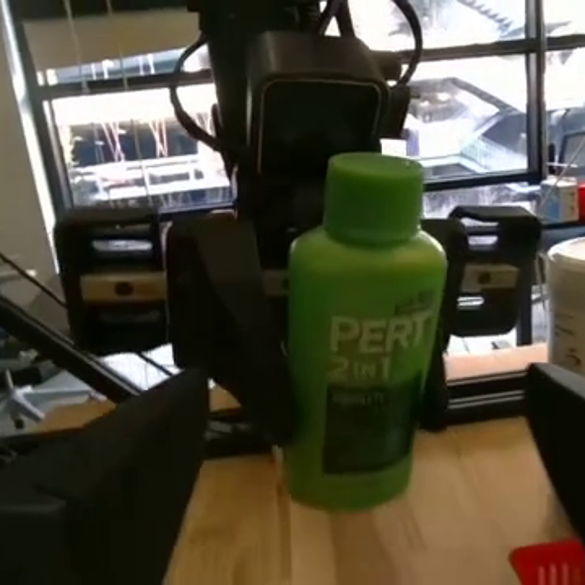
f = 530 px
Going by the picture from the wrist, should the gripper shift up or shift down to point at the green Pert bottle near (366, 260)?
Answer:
up
